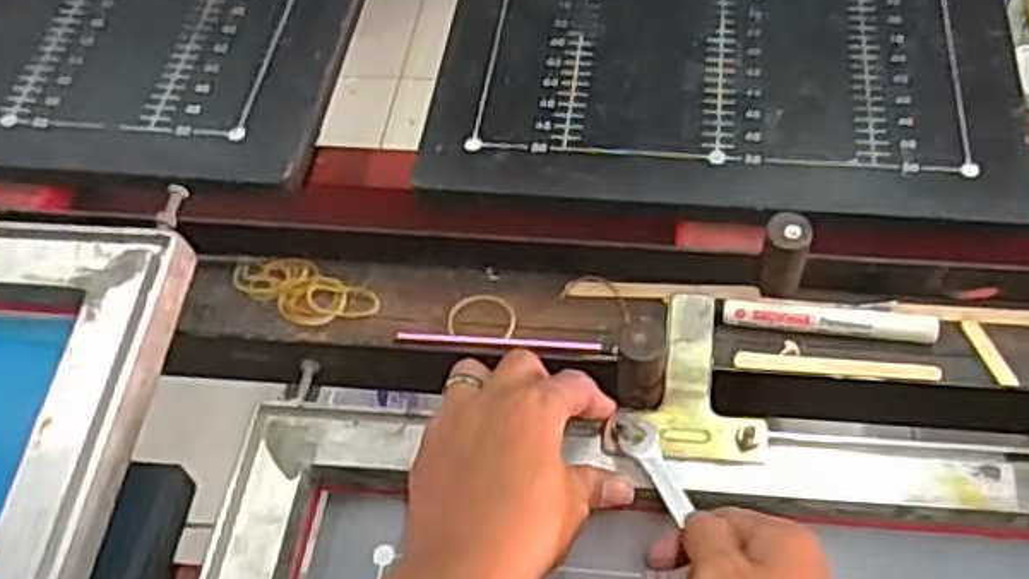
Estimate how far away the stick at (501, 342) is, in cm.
55.1
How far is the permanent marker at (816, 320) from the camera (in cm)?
54.6
